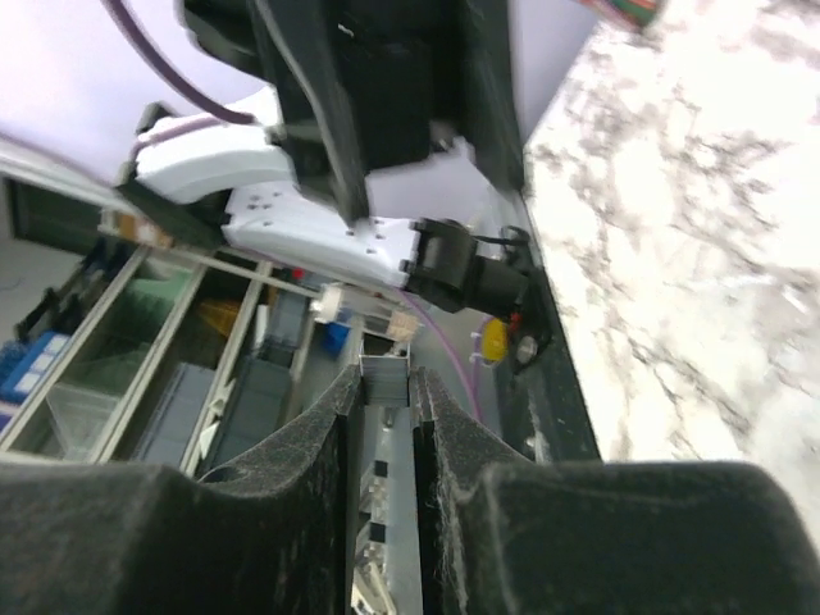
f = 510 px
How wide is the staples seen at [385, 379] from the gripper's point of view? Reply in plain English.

The true width of the staples seen at [385, 379] is 0.012 metres.

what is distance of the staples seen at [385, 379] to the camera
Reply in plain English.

Relative to the camera, the staples seen at [385, 379] sits at a depth of 0.131 metres.

